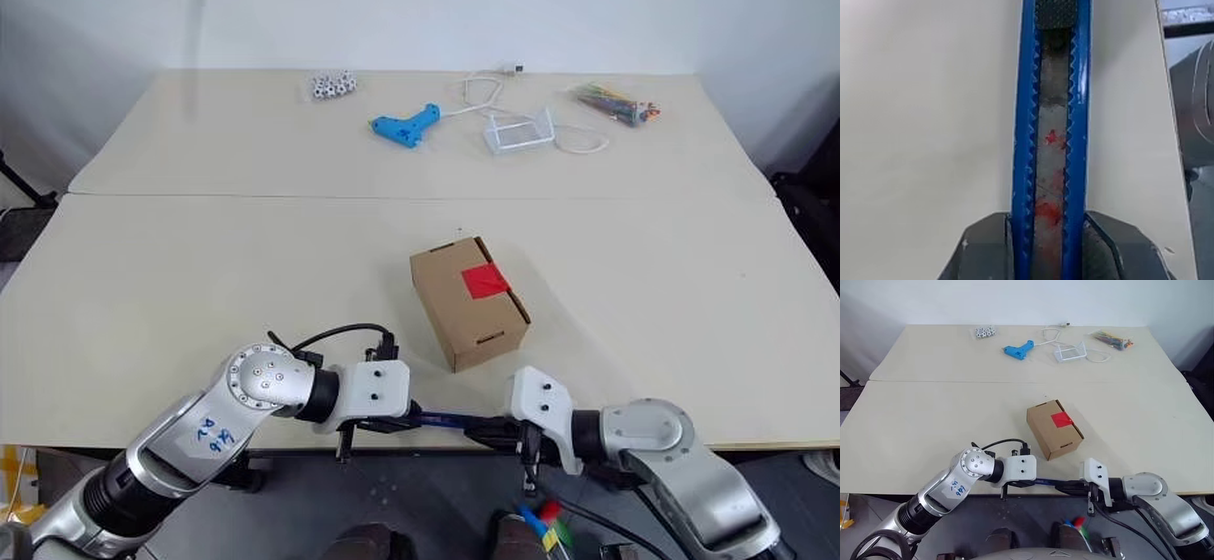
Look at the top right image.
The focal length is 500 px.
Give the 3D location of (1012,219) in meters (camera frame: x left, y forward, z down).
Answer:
(0.003, 0.095, 0.015)

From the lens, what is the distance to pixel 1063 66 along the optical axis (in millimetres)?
112

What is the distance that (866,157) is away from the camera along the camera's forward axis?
120mm

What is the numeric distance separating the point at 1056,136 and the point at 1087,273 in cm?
3.2

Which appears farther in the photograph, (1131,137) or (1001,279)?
(1131,137)

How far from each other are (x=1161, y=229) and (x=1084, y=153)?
0.076 ft

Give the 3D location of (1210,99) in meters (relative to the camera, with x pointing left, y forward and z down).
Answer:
(-0.119, 0.330, -0.026)

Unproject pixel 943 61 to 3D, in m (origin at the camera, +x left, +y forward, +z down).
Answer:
(0.021, 0.129, -0.020)

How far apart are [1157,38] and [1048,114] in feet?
0.113

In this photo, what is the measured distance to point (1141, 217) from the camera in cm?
10.5

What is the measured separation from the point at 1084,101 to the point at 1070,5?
2.2cm

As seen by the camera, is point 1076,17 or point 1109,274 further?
point 1076,17

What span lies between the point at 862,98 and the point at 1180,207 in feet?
0.266

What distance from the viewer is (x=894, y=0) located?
5.47 inches

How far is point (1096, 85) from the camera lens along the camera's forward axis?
11.8 centimetres

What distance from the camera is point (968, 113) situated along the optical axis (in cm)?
12.1

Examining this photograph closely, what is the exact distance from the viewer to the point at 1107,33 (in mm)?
123

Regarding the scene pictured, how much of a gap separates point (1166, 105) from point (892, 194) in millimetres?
66

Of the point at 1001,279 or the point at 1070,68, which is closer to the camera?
the point at 1001,279

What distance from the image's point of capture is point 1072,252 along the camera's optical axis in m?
0.090

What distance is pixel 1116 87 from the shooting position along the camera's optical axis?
117 mm
